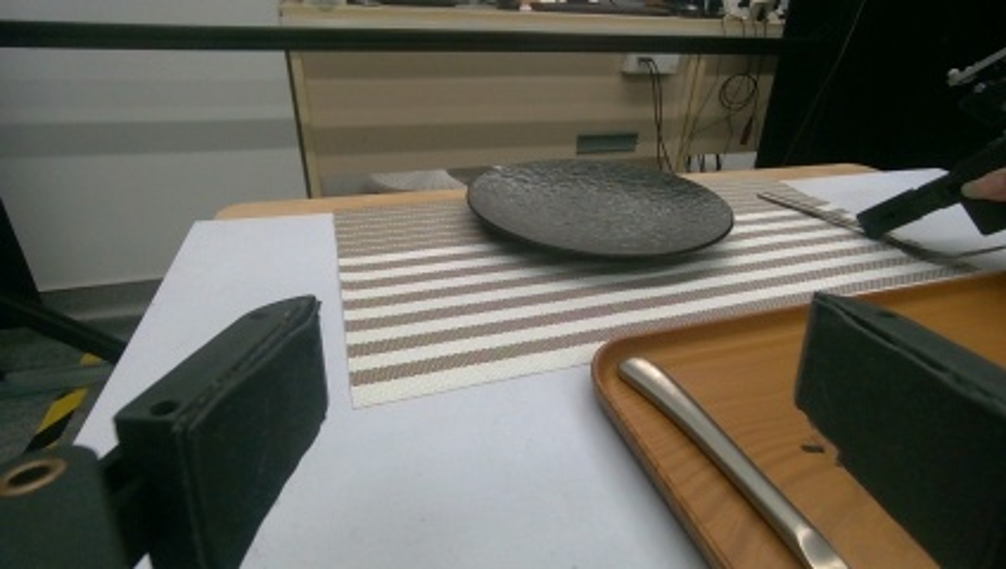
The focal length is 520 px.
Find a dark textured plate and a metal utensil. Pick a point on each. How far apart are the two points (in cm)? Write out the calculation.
Dark textured plate: pixel (599, 207), depth ~ 43.9 cm
Metal utensil: pixel (644, 375), depth ~ 24.2 cm
Offset across the image ~ 10.9 cm
Depth offset = 43.9 - 24.2 = 19.7 cm
Straight-line distance = sqrt(offset across the image**2 + depth offset**2) = sqrt(10.9**2 + 19.7**2) = 22.5 cm
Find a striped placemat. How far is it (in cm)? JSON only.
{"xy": [475, 309], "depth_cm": 30.1}
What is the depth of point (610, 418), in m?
0.227
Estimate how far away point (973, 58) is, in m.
1.195
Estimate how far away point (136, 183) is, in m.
1.246
